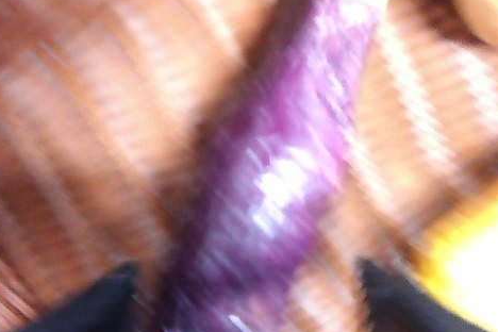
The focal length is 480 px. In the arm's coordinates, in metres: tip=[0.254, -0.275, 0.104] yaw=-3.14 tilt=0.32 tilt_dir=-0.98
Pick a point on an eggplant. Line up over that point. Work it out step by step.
Eggplant: pixel (272, 187)
Where the gripper would land: (254, 263)
Offset right in the image ≈ 0.005 m
Offset up in the image ≈ 0.022 m
Image right, in the arm's axes = (cos(yaw), sin(yaw)) = (cos(-3.14), sin(-3.14)) = (-1.000, -0.002)
Image up, in the arm's axes = (-sin(yaw), cos(yaw)) = (0.002, -1.000)
Move = offset right × image right + offset up × image up = 0.005 × (-1.000, -0.002) + 0.022 × (0.002, -1.000) = (-0.005, -0.022) m
Goal = tip + move = (0.254, -0.275) + (-0.005, -0.022) = (0.249, -0.297) m
Length of the move = √((-0.005)² + (-0.022)²) = 0.023 m
Lined up before the move (within 0.02 m)? 0.023 ≥ 0.02, so no
